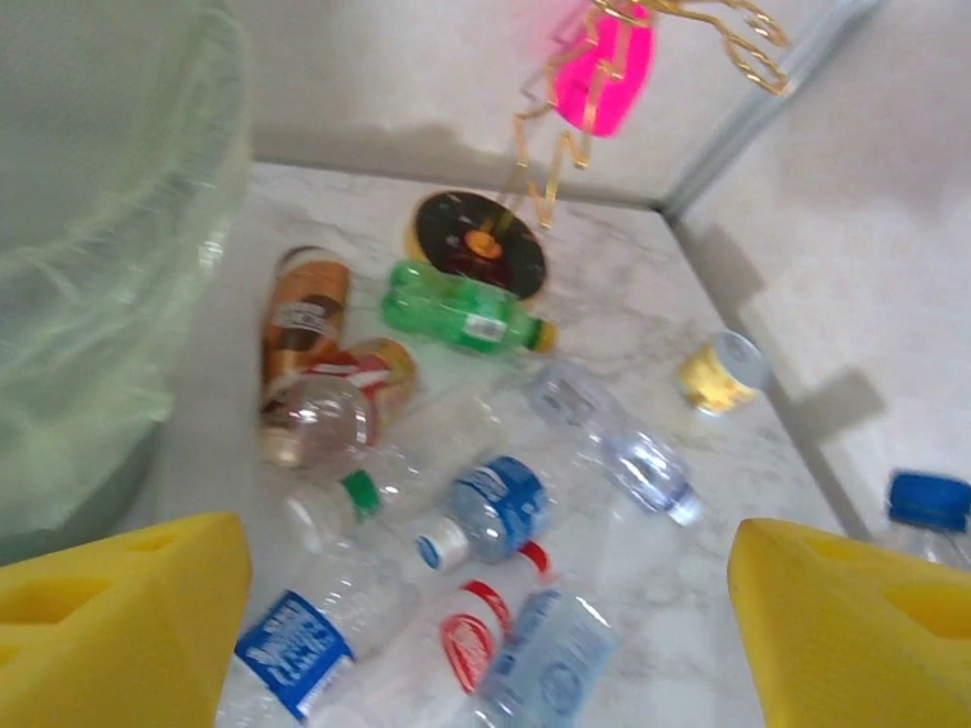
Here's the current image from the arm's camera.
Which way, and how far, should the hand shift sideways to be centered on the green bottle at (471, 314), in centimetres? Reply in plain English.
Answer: The sideways correction needed to align the end effector with the green bottle at (471, 314) is 1.8 cm to the left.
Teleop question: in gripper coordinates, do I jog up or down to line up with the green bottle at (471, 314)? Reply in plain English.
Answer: For pointing at the green bottle at (471, 314), the required vertical shift in the gripper's frame is down.
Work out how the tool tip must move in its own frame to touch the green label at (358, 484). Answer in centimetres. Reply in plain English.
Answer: Using the gripper's own axes, the move from the fingertips to the green label at (358, 484) is 8.5 cm to the left, 18.4 cm down and 22.3 cm forward.
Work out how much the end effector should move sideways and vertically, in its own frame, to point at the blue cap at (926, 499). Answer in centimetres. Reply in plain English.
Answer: The in-plane displacement from the gripper axis to the blue cap at (926, 499) amounts to 18.7 cm to the right and 10.4 cm down.
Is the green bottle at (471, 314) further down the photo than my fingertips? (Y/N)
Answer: N.
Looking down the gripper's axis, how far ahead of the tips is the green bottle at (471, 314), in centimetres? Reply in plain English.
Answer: The approach-axis offset between the TCP and the green bottle at (471, 314) is 38.7 cm.
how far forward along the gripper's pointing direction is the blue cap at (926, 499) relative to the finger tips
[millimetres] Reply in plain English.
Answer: Along the tool axis, the blue cap at (926, 499) sits beyond the tool tip by 126 mm.
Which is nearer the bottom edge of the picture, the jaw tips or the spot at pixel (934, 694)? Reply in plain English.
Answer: The spot at pixel (934, 694) is closer to the bottom edge than the jaw tips.
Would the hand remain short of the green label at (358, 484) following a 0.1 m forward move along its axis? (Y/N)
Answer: Y
